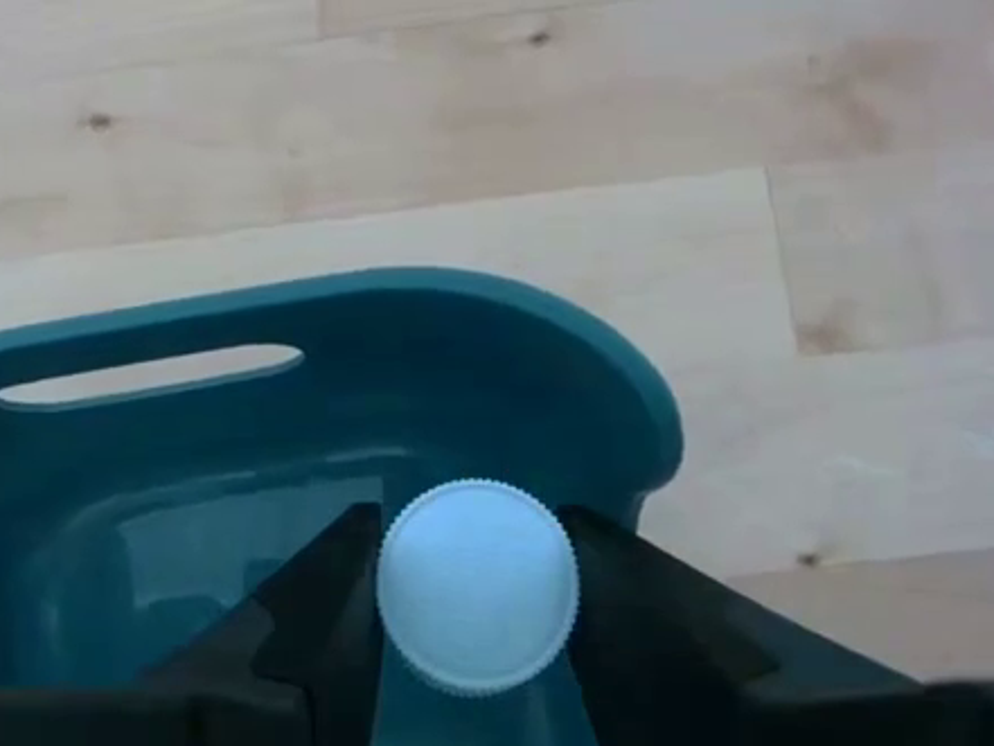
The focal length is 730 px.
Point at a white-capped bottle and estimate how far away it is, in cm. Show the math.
Pixel: (474, 584)
Endpoints: (477, 478), (477, 695)
Size in the image = 695 - 478 = 217 px
True size ≈ 2.8 cm
Distance = focal length · true size / size in the image = 730 · 2.8 / 217 = 9.4 cm
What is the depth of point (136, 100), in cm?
18.0
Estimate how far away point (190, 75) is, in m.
0.180
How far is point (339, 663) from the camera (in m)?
0.070
